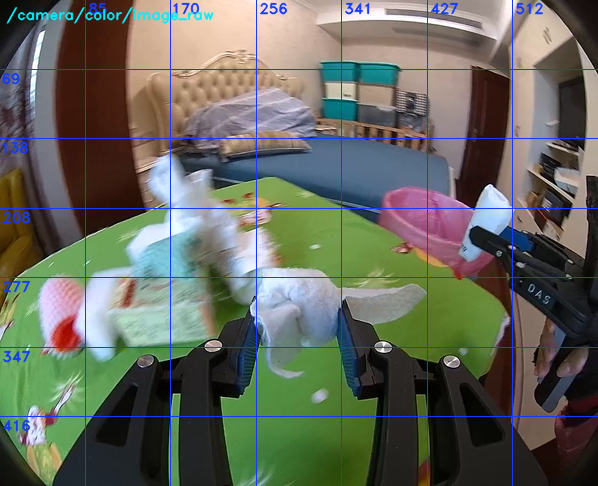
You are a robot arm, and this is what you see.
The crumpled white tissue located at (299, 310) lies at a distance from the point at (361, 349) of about 1.4 inches.
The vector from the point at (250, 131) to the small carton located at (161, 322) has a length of 69.9 inches.
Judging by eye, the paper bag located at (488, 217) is 6.2 inches from the camera.
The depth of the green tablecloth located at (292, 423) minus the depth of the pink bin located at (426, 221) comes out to -14.6 inches.
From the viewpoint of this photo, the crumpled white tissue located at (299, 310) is 4.0 inches away.
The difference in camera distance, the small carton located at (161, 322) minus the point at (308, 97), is -108.5 inches.
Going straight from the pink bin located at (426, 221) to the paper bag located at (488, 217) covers 15.0 inches.
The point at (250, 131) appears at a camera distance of 64.1 inches.
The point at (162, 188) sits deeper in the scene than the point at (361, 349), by 4.0 inches.
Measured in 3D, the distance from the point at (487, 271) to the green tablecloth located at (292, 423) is 75.9 inches.
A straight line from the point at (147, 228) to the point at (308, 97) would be 137.6 inches long.
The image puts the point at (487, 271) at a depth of 54.0 inches.
